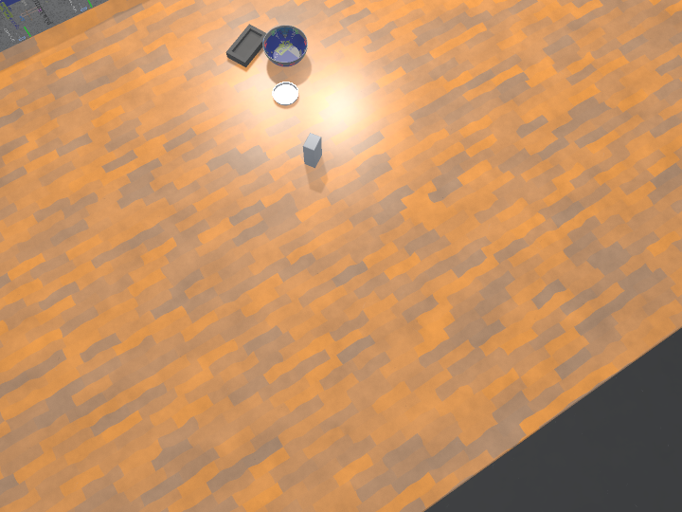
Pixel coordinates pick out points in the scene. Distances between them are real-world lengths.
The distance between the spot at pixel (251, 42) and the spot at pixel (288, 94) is 5 inches.
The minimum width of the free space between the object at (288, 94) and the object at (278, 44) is 1 inch.
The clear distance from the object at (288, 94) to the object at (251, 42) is 3 inches.
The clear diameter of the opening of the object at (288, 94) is 2 inches.
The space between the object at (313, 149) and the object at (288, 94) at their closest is 4 inches.
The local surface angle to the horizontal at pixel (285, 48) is 2 degrees.
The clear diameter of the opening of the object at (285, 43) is 3 inches.
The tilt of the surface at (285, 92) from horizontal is 0 degrees.
